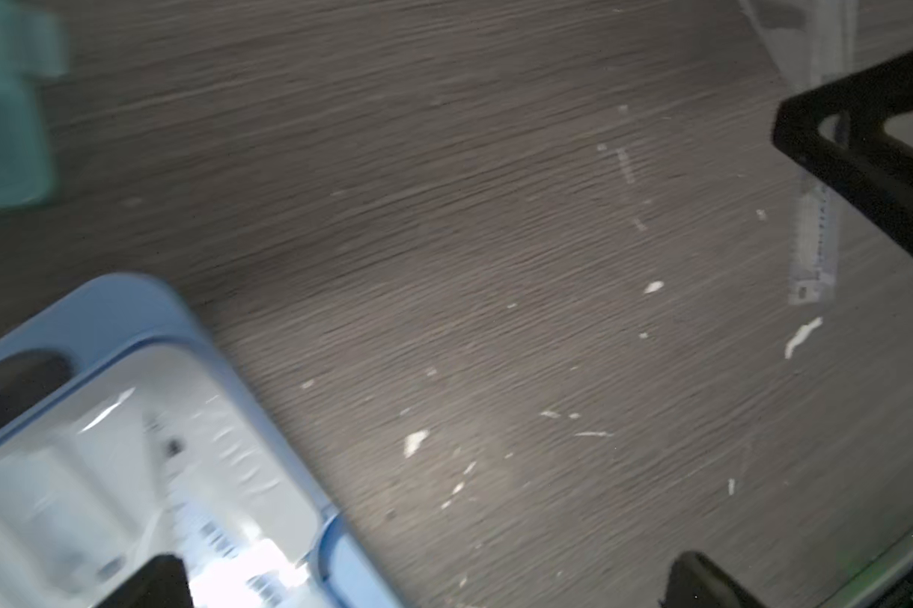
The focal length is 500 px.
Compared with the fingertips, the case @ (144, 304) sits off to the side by 82 mm left.
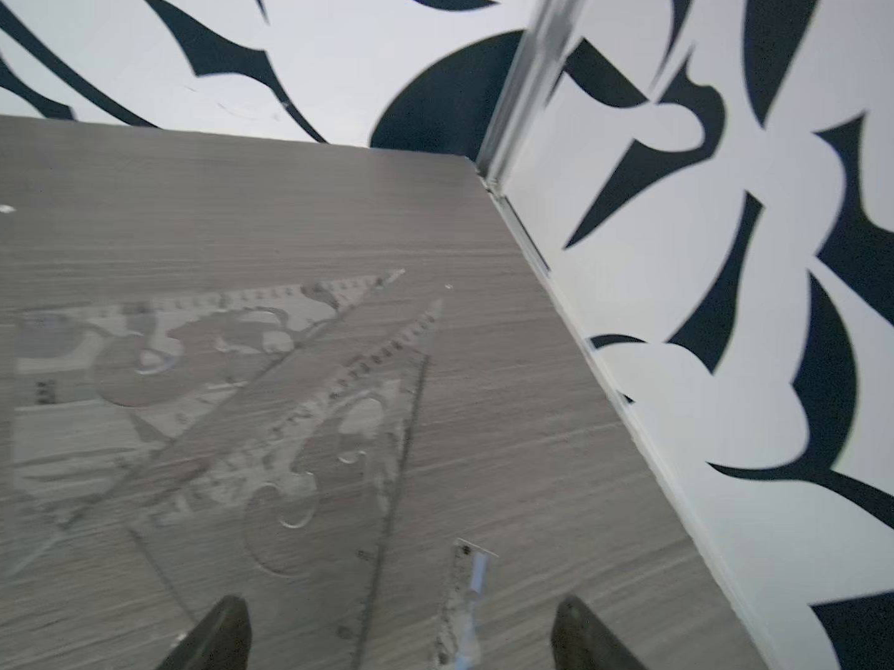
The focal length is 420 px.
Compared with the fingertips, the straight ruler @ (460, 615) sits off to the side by 22 mm right.
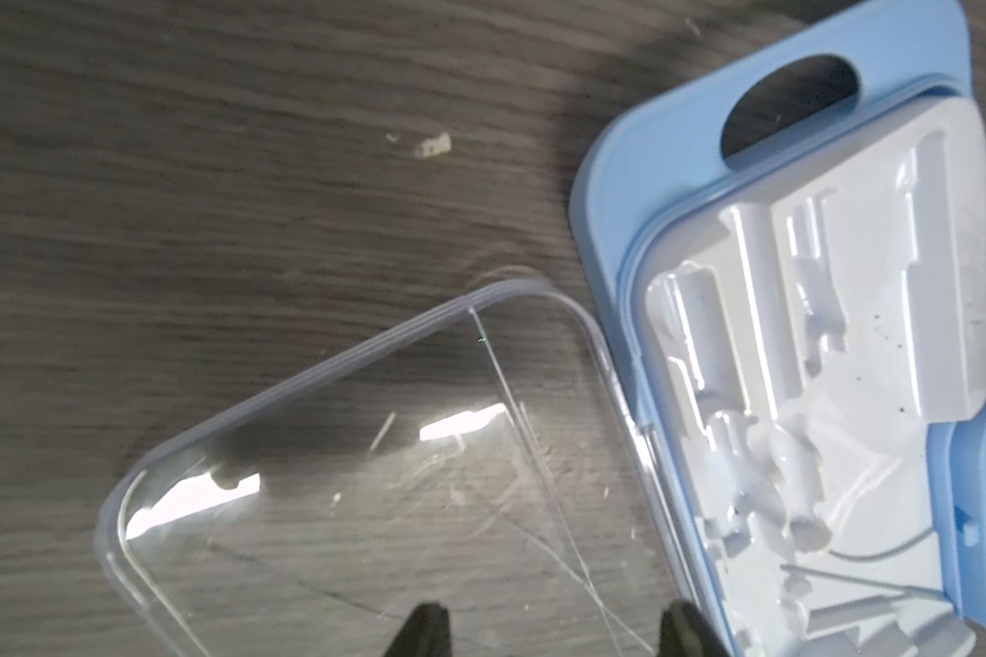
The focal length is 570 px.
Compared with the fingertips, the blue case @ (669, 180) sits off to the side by 26 mm right.
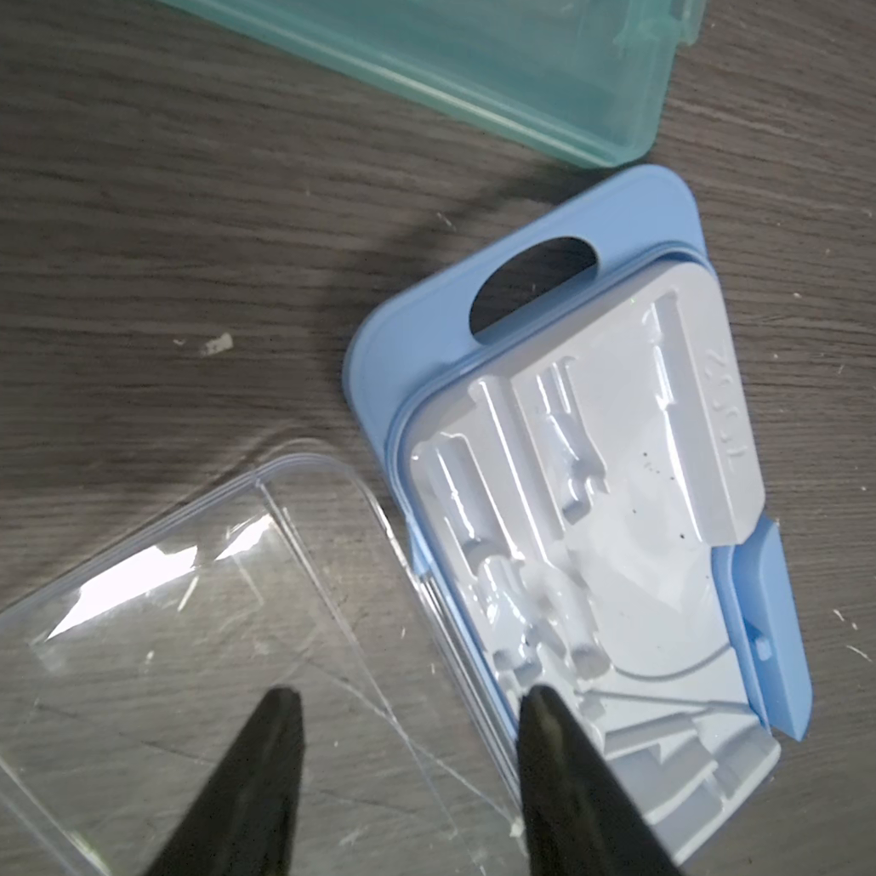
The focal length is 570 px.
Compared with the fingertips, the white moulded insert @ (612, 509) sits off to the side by 59 mm right.
